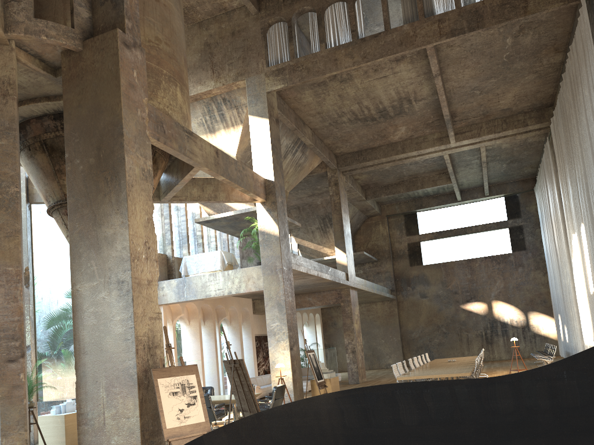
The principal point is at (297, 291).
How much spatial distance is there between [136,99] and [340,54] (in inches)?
302

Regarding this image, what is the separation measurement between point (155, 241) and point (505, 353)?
935 inches

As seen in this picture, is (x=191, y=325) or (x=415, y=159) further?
(x=415, y=159)

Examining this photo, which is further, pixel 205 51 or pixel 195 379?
pixel 205 51

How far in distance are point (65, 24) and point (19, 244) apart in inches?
185

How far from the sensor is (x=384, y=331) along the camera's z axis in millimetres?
29068

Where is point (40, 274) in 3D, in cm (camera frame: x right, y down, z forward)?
(-2541, -163, 5058)

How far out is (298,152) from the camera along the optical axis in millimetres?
19131

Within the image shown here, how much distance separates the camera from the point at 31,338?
1177 centimetres

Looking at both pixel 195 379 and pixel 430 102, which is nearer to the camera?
pixel 195 379

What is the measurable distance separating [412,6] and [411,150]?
7.18 metres

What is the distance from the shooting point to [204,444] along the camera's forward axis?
1070mm

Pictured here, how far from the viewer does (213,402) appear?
1080 centimetres

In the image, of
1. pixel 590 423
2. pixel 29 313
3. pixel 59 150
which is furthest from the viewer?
pixel 29 313

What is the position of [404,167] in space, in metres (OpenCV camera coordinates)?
(4.90, -5.66, 23.33)

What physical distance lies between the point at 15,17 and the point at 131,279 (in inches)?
159

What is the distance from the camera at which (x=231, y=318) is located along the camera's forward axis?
20198 millimetres

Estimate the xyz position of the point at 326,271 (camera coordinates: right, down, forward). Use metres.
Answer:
(1.07, -0.71, 18.20)

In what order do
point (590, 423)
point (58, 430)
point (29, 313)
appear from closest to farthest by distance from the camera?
point (590, 423), point (58, 430), point (29, 313)

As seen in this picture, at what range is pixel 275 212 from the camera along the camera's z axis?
546 inches

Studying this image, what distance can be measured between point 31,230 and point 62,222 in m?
2.80

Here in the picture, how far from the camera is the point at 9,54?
7343mm

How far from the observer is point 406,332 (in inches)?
1138
